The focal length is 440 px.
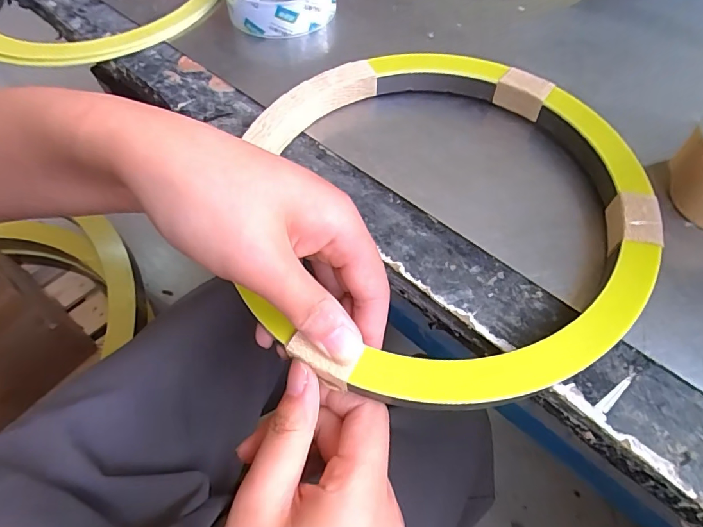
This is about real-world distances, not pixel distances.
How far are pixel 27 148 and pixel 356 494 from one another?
0.621 feet

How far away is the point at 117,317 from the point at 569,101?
36.53 inches

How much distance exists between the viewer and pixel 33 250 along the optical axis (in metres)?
0.921

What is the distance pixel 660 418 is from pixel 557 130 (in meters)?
0.171

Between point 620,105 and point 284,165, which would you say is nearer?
point 284,165

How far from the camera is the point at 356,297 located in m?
0.198

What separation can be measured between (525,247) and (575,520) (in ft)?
2.671

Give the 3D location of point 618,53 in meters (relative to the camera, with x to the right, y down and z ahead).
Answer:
(0.203, -0.160, 0.331)

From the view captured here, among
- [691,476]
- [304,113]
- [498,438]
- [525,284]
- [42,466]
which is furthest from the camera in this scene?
[498,438]

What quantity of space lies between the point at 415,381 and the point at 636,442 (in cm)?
9.5

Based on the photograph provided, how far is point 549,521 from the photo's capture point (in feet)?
2.647

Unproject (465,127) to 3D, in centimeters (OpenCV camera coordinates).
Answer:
(7.5, -8.9, 28.6)

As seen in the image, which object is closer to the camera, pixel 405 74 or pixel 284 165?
pixel 284 165

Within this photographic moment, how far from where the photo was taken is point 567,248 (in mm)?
233

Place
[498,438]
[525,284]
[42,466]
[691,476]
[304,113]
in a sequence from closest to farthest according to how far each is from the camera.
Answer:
1. [691,476]
2. [525,284]
3. [304,113]
4. [42,466]
5. [498,438]

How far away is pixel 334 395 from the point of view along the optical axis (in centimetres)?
19.8

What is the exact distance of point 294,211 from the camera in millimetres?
171

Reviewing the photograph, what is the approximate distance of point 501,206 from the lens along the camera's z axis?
0.829 ft

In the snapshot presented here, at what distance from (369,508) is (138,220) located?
0.999 m

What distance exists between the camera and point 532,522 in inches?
31.70

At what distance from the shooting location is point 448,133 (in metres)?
0.282

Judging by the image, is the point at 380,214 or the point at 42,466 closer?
the point at 380,214

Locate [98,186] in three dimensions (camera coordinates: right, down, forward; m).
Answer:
(-0.105, -0.032, 0.182)
